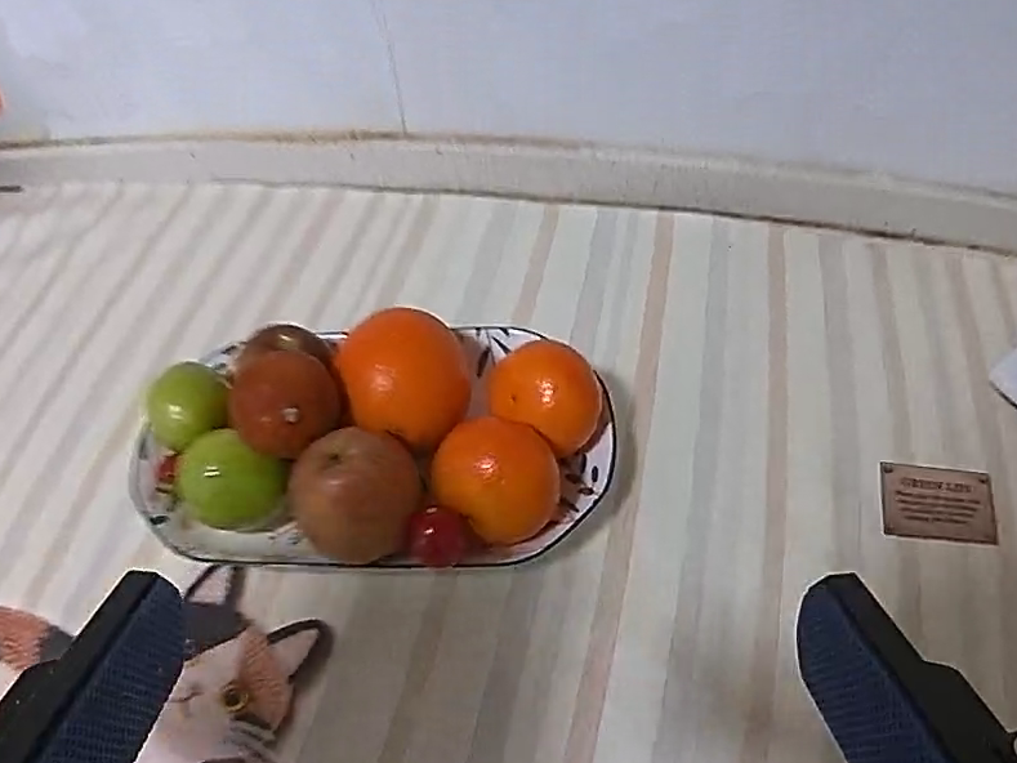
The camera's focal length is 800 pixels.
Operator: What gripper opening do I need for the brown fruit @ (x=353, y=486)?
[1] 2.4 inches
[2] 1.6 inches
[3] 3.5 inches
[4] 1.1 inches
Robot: 1
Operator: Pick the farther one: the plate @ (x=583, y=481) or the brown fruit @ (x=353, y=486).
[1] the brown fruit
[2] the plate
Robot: 2
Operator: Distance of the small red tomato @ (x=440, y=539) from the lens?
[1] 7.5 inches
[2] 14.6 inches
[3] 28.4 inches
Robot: 2
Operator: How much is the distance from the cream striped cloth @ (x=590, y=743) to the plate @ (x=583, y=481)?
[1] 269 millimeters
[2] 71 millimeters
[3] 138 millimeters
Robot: 3
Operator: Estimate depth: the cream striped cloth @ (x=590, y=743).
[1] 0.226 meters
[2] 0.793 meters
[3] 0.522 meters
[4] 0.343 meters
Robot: 4
